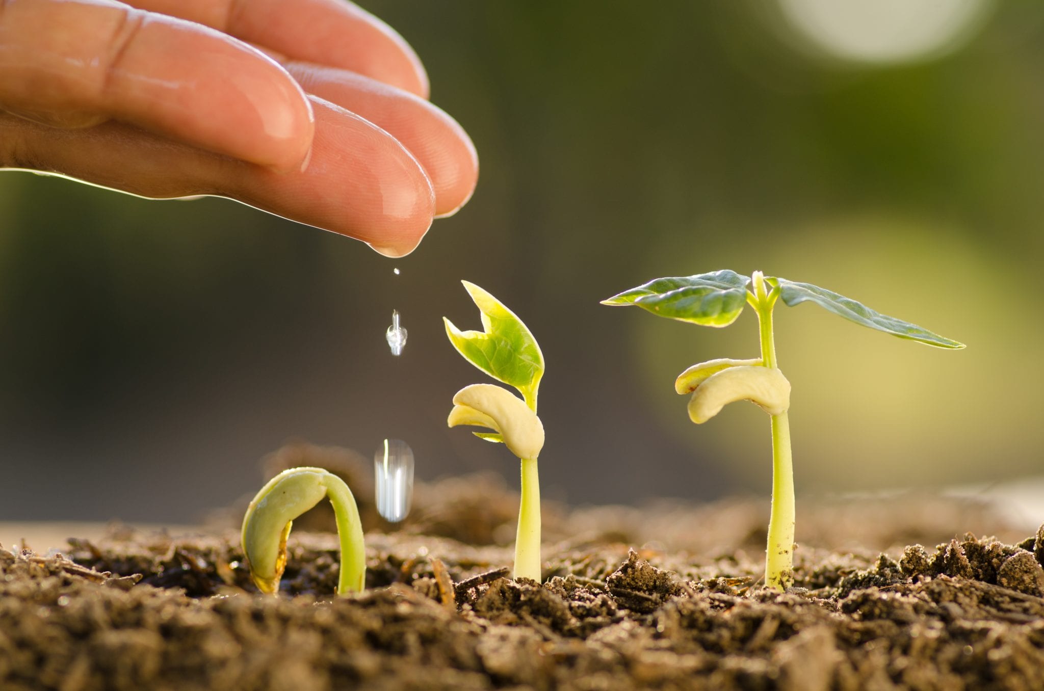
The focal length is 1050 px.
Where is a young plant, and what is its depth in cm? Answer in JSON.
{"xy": [756, 373], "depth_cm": 19.0}
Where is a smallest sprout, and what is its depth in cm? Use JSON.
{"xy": [281, 519], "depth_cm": 18.7}
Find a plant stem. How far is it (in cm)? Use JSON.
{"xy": [781, 456], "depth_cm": 19.6}
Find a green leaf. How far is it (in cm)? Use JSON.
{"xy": [858, 312], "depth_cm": 18.8}
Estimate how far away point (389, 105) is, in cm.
24.2
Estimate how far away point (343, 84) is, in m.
0.25
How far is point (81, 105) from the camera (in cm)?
18.8
